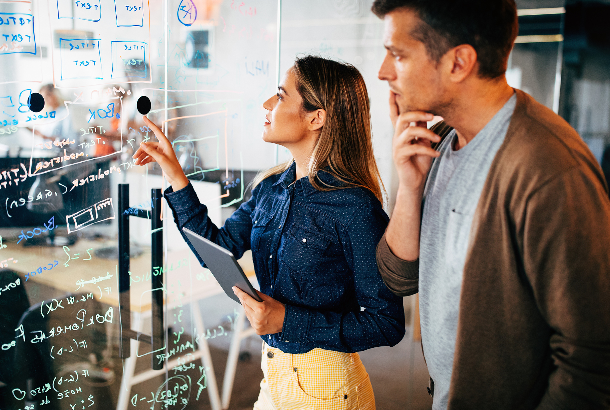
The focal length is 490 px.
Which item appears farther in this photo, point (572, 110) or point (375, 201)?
point (572, 110)

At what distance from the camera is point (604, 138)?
5.24 meters

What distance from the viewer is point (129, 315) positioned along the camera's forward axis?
1.49m

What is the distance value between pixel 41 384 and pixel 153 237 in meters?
0.50

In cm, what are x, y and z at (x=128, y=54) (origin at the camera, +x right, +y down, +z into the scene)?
(-50, -43, 138)

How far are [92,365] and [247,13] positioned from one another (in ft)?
4.30

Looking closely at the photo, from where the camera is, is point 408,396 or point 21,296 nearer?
point 21,296

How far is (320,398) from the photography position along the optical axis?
1298mm

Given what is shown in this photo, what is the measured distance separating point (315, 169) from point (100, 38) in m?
0.68

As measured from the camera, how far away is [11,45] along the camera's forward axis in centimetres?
112

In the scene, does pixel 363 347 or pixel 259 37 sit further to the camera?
pixel 259 37

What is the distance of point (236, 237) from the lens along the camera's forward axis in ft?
5.06

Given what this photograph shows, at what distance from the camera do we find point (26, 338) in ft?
4.00

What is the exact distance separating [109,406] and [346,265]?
82 centimetres

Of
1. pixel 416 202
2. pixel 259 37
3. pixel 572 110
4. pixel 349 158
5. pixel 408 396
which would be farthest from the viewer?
pixel 572 110

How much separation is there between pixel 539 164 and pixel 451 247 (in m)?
0.25

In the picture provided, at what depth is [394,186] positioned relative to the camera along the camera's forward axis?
3.01 meters

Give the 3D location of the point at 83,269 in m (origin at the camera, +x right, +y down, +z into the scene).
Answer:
(-0.61, 0.18, 1.34)

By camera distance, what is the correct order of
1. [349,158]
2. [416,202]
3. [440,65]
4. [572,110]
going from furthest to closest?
[572,110] > [349,158] > [416,202] > [440,65]

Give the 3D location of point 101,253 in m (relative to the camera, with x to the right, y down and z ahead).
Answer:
(-0.58, 0.14, 1.38)

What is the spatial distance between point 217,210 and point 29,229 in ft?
2.39

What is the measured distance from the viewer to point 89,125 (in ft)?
4.27

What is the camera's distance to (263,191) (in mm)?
1505
